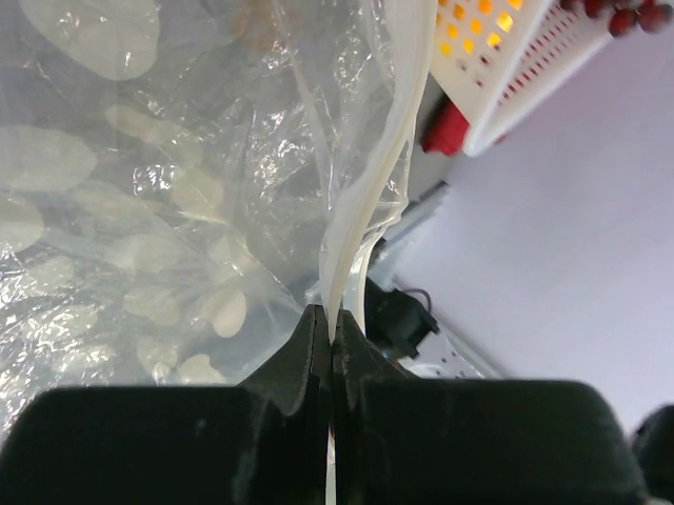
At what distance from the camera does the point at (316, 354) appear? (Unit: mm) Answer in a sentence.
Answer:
The range from the camera to the point at (316, 354) is 93 mm.
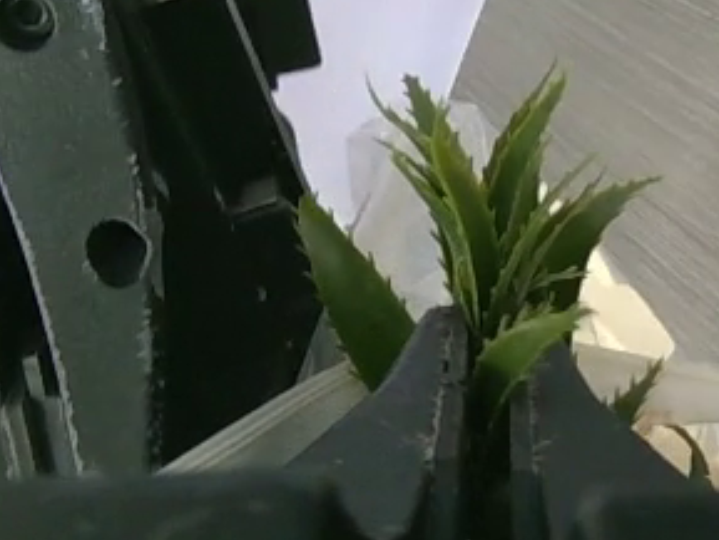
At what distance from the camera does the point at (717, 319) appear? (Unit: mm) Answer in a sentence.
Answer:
The range from the camera to the point at (717, 319) is 482 mm.
